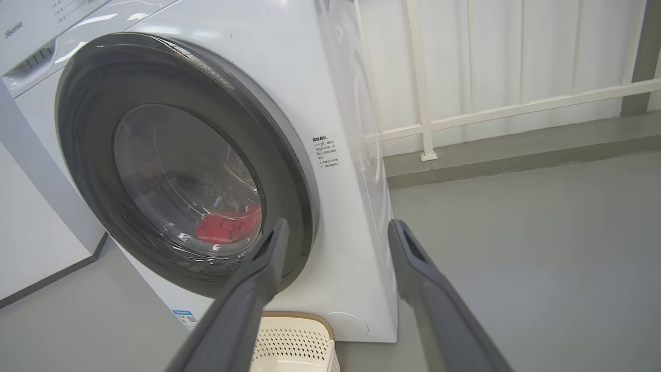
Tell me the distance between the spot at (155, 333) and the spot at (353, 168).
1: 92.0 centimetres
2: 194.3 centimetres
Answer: 1
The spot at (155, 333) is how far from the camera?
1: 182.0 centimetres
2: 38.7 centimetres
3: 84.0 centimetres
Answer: 3
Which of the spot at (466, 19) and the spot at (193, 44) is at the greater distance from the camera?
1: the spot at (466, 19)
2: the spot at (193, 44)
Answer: 1
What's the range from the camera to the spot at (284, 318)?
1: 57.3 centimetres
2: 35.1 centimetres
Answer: 1
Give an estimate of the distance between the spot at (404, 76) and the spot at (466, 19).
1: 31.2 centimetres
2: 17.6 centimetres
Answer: 1
